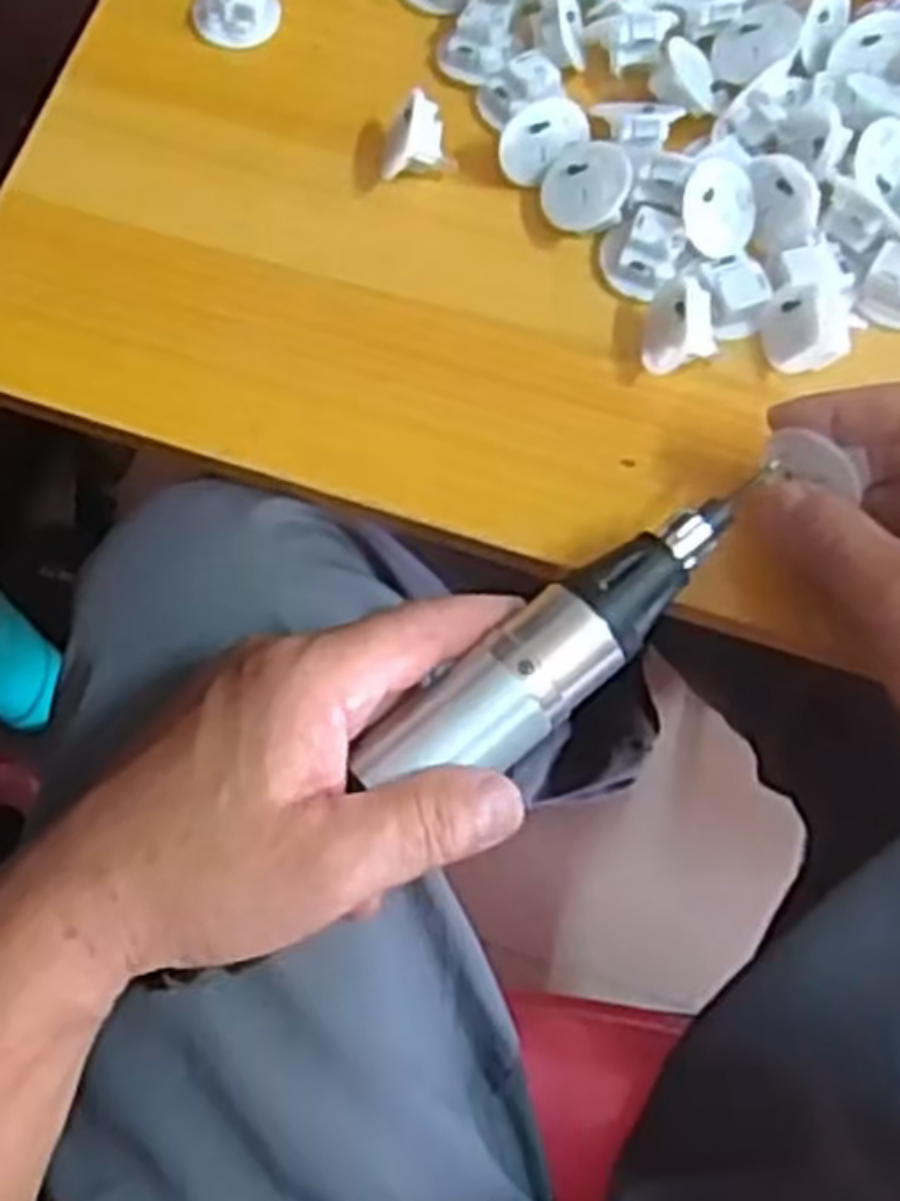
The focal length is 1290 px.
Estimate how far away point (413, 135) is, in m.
0.451
